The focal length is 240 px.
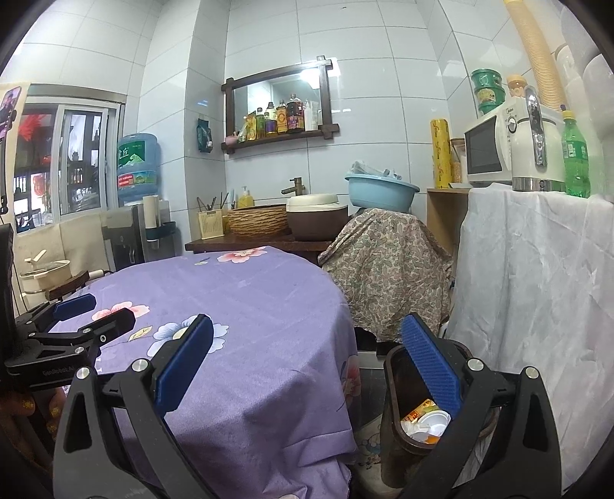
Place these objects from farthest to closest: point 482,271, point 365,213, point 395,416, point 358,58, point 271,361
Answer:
1. point 358,58
2. point 365,213
3. point 482,271
4. point 395,416
5. point 271,361

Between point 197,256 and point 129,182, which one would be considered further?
point 129,182

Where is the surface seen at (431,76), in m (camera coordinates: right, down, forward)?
(0.763, -1.053, 1.011)

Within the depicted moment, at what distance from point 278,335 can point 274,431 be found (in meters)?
0.148

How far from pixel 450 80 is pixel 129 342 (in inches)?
65.55

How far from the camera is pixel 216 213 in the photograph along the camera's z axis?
1.253 metres

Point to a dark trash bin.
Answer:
(399, 388)

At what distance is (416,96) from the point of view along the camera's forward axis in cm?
108.2

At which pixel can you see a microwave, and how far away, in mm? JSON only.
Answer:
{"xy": [487, 150], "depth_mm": 583}

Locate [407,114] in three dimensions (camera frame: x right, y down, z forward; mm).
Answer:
(588, -779, 1131)

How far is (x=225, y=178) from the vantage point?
150.3 cm

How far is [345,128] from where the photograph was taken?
1250 millimetres

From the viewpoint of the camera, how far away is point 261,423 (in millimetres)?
199

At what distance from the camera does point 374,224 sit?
2.911 feet

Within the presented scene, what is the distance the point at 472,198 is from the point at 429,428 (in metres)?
0.664

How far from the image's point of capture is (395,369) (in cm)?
49.5

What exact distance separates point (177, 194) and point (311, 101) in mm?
938

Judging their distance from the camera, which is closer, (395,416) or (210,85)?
(395,416)

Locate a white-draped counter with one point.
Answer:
(537, 291)

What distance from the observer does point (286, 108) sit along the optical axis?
121.5 cm
